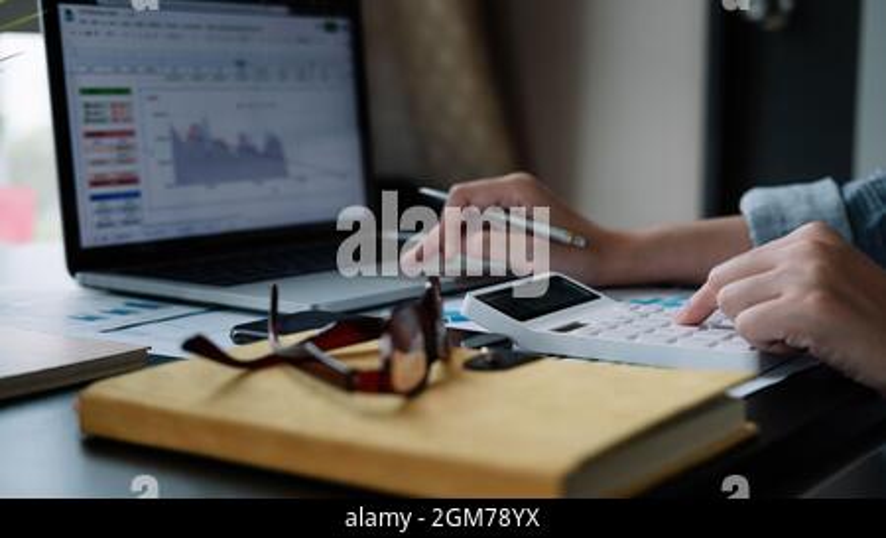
What's the span of the yellow notebook at column 434, row 430 along its longest direction? I need it in mm. Use a full sentence.
The physical length of the yellow notebook at column 434, row 430 comes to roughly 258 millimetres.
what is distance between the white calculator at column 609, row 330 and the yellow notebook at column 434, row 430
I need it in mm. Use a full sentence.
Measured point to point, the white calculator at column 609, row 330 and the yellow notebook at column 434, row 430 are 213 millimetres apart.
Distance of the white calculator at column 609, row 330 from the lens? I need it in mm. Use a full sentence.
In camera coordinates, the white calculator at column 609, row 330 has a depth of 808 millimetres.
camera to the sunglasses at column 392, row 337 distance pls
I need it in mm. Use a full sentence.
Looking through the camera, the sunglasses at column 392, row 337 are about 657 millimetres away.
Which has the larger depth value, the yellow notebook at column 434, row 430 or the white pen at column 526, row 225? Use a full sentence.
Comparing the yellow notebook at column 434, row 430 with the white pen at column 526, row 225, the object at greater depth is the white pen.
